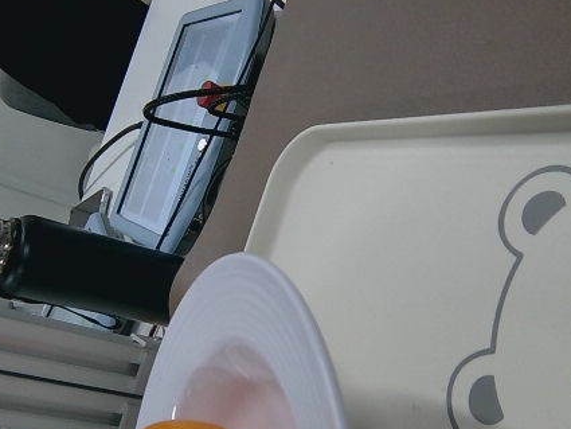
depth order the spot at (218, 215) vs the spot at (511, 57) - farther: The spot at (218, 215).
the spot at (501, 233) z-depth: 9.2in.
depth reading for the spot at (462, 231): 9.8in.
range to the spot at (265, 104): 16.6in.
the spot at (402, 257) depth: 10.7in.
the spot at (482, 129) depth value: 10.1in.
